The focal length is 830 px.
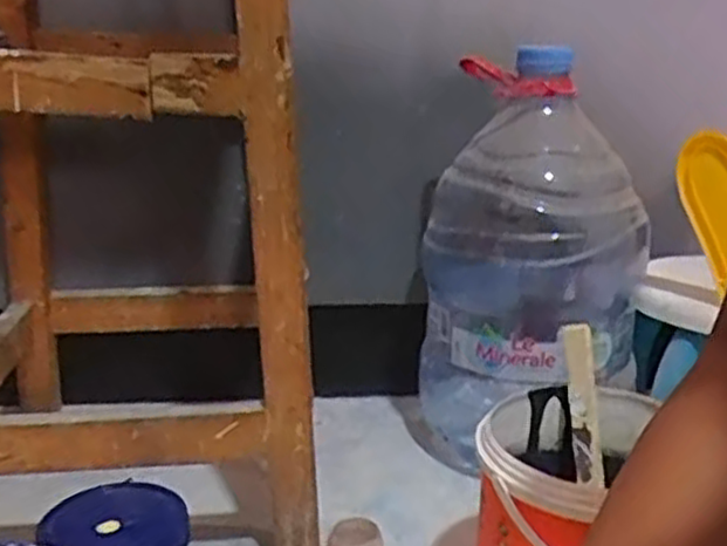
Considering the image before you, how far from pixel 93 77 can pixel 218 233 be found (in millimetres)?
410

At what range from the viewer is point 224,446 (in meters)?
0.727

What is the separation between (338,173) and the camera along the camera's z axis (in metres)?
0.940

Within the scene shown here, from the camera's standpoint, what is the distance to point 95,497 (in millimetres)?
660

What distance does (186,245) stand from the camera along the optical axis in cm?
104.0

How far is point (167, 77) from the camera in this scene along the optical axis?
0.621 m

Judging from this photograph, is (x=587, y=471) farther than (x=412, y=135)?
No

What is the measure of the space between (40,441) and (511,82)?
0.555 meters

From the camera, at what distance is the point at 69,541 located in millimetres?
601

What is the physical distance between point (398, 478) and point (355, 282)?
10.38 inches

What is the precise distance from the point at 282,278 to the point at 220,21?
0.338 meters

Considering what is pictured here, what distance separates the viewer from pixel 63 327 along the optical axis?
1.016 meters

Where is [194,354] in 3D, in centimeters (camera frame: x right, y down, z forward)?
(-21.6, 10.4, 107.2)

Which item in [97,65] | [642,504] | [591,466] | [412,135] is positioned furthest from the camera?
[412,135]

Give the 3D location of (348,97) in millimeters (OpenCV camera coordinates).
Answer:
(-16, -186, 885)

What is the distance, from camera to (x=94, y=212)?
91.3 cm

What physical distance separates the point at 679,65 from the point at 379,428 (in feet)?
1.820

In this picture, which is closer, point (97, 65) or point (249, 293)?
point (97, 65)

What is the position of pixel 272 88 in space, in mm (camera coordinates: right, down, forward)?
(-69, -140, 634)

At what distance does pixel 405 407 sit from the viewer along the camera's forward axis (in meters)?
1.083

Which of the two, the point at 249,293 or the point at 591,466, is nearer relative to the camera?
the point at 591,466

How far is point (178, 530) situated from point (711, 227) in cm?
58.1

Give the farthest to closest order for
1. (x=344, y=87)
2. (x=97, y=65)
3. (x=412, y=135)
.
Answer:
(x=412, y=135)
(x=344, y=87)
(x=97, y=65)
